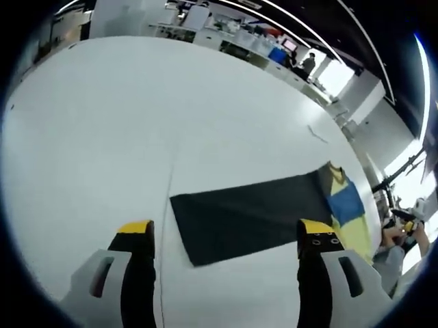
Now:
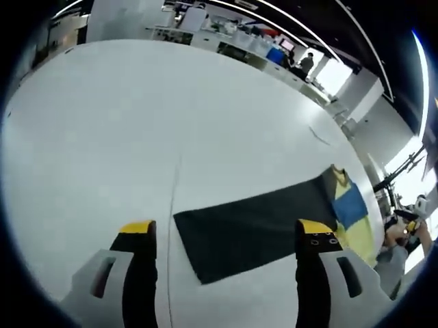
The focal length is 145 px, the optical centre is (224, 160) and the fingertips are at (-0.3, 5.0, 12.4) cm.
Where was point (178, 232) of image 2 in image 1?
[174, 214]
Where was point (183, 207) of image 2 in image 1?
[179, 191]
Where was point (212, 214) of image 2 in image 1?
[207, 199]
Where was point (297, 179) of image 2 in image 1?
[292, 172]
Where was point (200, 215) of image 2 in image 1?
[195, 199]
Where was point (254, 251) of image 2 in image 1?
[247, 237]
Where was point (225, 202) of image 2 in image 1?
[220, 188]
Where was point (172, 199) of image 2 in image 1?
[169, 183]
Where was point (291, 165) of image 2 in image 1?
[288, 159]
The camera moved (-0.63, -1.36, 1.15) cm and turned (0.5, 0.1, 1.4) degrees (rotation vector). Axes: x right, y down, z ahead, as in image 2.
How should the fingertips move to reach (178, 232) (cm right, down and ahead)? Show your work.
Same point in image 1: (174, 214)
Lens distortion: too large to triangulate
Depth by eye ≈ 13.8 cm
Right of the camera ≈ -5.0 cm
Down from the camera ≈ 7.8 cm
Offset = (right, down, depth) - fingertips = (-5.0, 7.8, 13.8) - (-0.3, 5.0, 12.4) = (-4.7, 2.8, 1.4) cm
Would the fingertips close on that exact spot? no
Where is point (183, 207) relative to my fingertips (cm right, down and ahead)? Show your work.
Same point in image 1: (179, 191)
Lens distortion: too large to triangulate
Depth by eye ≈ 15.8 cm
Right of the camera ≈ -4.8 cm
Down from the camera ≈ 5.5 cm
Offset = (right, down, depth) - fingertips = (-4.8, 5.5, 15.8) - (-0.3, 5.0, 12.4) = (-4.5, 0.5, 3.4) cm
Would the fingertips close on that exact spot? no
